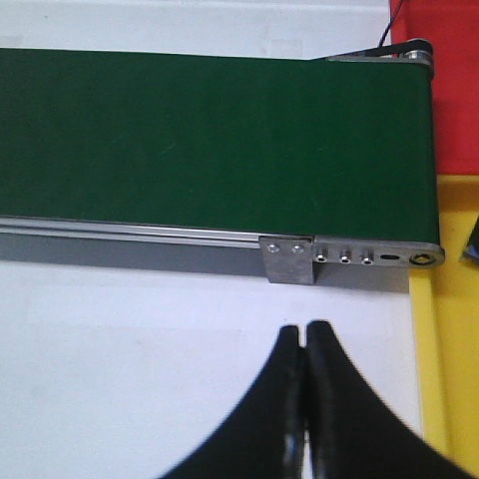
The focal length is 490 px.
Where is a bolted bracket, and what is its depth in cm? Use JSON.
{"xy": [287, 256], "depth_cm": 32.3}
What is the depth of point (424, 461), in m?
0.063
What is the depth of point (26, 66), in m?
0.379
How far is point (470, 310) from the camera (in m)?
0.348
